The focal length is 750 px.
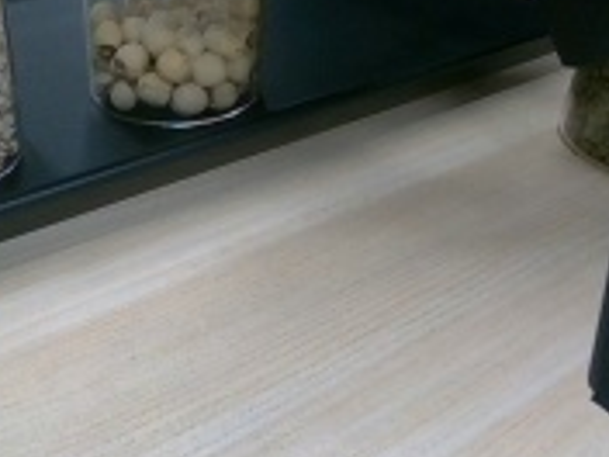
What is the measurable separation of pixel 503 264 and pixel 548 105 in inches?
5.18

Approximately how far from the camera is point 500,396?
0.683 feet

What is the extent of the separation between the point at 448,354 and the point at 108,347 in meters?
0.09

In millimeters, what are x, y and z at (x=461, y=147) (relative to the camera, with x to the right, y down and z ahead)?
(62, -33, 318)

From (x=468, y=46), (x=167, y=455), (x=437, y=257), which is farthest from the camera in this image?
(x=468, y=46)

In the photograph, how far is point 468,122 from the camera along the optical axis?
33.8 centimetres

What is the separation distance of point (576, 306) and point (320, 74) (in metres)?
0.15

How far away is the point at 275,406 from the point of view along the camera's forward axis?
19.4cm

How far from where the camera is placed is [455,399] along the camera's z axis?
0.20 m

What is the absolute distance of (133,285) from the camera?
22.3 centimetres

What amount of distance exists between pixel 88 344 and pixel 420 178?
0.15 metres

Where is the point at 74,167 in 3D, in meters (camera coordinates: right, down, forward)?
(-0.082, -0.021, 0.258)

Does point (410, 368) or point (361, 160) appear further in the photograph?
point (361, 160)

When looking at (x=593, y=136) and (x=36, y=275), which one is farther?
(x=593, y=136)

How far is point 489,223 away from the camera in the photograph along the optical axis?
273 millimetres

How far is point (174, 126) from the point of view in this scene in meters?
0.29

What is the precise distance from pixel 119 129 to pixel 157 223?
0.177 ft

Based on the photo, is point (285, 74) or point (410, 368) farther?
point (285, 74)

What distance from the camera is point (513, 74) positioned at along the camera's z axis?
1.272 feet

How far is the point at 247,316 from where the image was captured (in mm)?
218

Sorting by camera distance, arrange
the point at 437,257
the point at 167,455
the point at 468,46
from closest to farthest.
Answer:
the point at 167,455 < the point at 437,257 < the point at 468,46

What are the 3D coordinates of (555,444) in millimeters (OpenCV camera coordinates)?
(60, 53, 198)

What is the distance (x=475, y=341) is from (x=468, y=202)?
73mm
